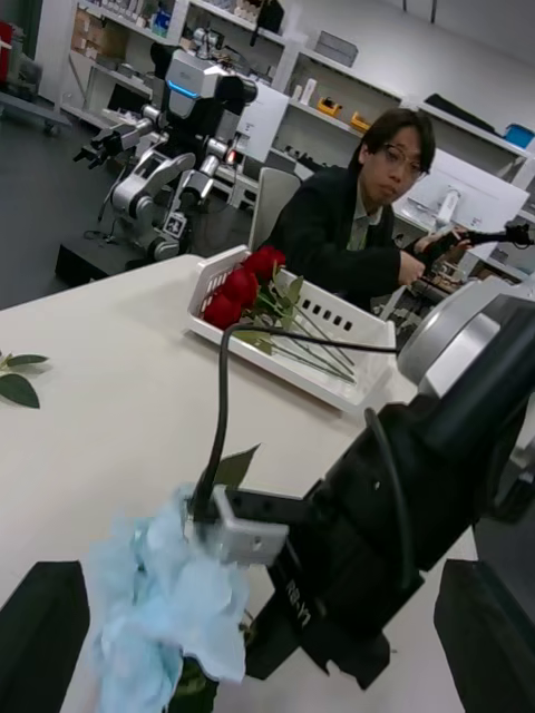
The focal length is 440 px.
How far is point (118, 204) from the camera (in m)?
2.063
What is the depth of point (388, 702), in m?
0.366
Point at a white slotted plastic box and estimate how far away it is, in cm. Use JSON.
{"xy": [334, 318], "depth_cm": 94.1}
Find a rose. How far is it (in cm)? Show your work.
Location: (262, 263)
Edge pixels: (255, 253), (274, 271)
Size in the image = sqrt((274 - 255)^2 + (271 - 253)^2) = 26 px
True size ≈ 5.1 cm
Distance from the camera = focal length * true size / size in the image = 440 * 5.1 / 26 = 86.3 cm
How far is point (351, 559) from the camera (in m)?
0.249
